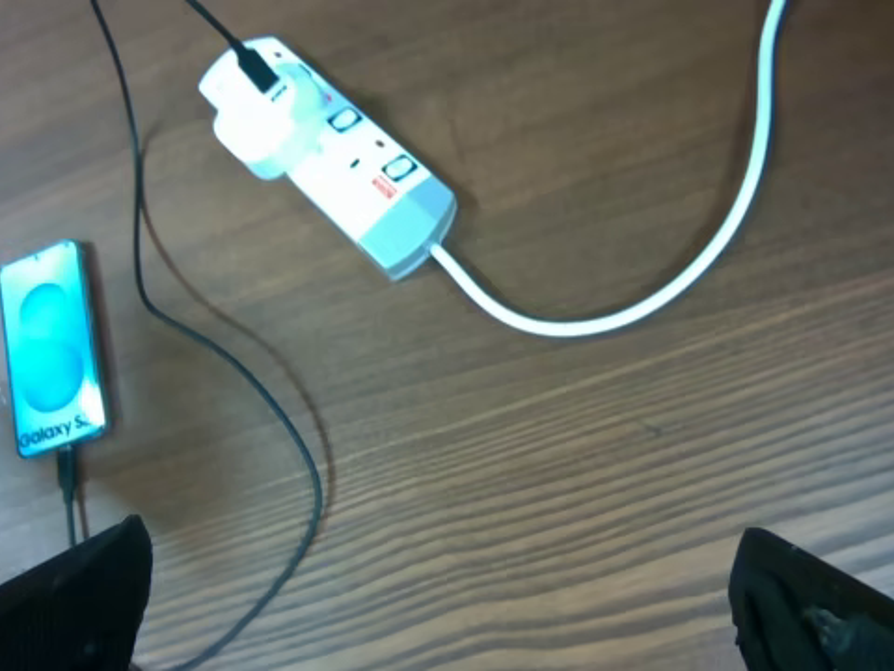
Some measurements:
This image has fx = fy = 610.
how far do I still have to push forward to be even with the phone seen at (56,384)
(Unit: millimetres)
Around 283 millimetres forward.
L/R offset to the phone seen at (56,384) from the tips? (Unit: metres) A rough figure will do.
My estimate is 0.26 metres left.
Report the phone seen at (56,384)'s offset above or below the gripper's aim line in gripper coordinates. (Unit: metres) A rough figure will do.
It's 0.13 metres down in the gripper's frame.
